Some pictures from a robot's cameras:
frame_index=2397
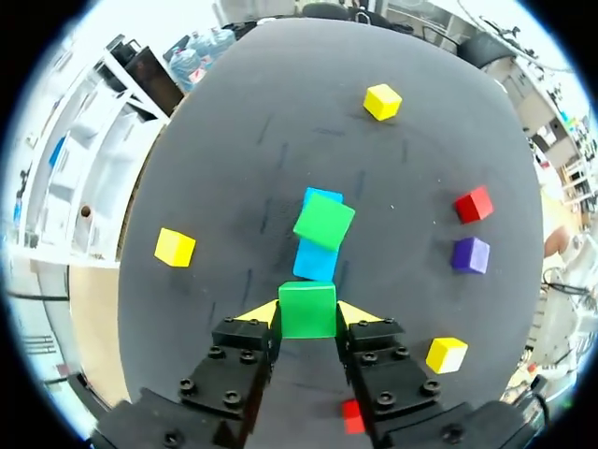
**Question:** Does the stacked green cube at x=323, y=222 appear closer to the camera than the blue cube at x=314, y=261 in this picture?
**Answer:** Yes

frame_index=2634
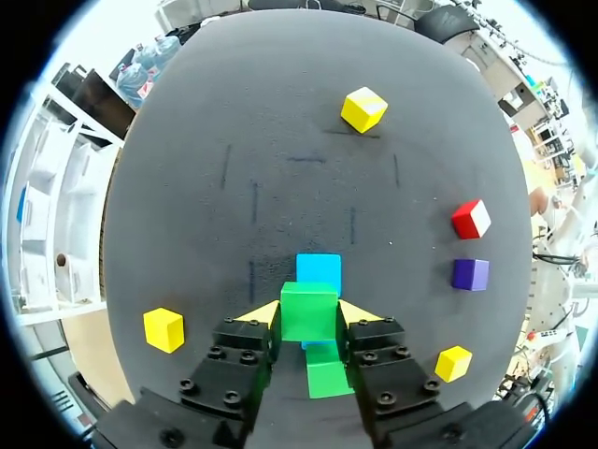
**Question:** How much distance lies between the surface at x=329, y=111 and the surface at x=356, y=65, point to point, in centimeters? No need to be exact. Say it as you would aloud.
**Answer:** Eleven centimetres

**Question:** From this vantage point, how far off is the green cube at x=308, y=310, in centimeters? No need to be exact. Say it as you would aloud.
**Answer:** Ten centimetres

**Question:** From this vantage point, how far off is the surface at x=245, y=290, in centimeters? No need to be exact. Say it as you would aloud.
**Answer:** Fifteen centimetres

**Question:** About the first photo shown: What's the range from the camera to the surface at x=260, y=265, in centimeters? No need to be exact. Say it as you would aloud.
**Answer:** Eighteen centimetres

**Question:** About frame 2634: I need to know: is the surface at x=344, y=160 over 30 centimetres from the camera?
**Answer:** No

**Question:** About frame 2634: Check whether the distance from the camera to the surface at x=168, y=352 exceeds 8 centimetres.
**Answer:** Yes

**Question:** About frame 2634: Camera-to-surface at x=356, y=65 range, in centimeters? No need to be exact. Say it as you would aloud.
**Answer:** Nineteen centimetres

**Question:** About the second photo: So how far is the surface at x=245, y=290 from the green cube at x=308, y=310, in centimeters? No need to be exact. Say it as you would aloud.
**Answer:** Eight centimetres

